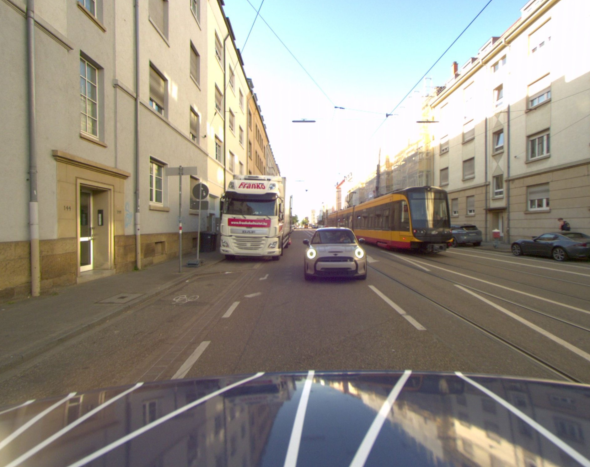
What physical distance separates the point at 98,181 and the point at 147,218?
260 centimetres

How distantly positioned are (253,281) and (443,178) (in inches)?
1057

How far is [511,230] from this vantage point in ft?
62.2

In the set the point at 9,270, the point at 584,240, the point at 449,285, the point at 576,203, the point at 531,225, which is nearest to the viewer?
the point at 9,270

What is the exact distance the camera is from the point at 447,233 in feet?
39.6

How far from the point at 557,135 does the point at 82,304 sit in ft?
73.7

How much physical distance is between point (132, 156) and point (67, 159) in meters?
2.45

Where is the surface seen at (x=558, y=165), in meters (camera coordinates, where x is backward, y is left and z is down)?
(-15.26, -15.04, -3.88)

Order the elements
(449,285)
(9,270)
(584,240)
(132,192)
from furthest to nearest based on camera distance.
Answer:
(584,240) > (132,192) > (449,285) > (9,270)

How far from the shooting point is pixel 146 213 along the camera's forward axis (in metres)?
10.1

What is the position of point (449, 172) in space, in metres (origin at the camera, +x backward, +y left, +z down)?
(-26.87, -15.22, -5.97)

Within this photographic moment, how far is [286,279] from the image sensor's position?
883cm

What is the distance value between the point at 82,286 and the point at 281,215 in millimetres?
6940

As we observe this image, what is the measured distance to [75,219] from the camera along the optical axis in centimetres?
702

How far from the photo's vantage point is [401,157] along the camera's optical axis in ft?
114

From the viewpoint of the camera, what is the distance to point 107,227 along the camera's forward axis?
819 cm

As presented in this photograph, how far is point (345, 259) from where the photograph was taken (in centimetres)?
726

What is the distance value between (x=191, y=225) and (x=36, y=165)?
8315mm

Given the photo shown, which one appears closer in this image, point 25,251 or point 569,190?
point 25,251

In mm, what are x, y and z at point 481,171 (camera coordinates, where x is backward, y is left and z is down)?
(-22148, -15169, -5035)

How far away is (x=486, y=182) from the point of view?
21.5 meters

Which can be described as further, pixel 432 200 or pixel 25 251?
pixel 432 200

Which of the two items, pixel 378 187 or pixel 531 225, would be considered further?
pixel 378 187
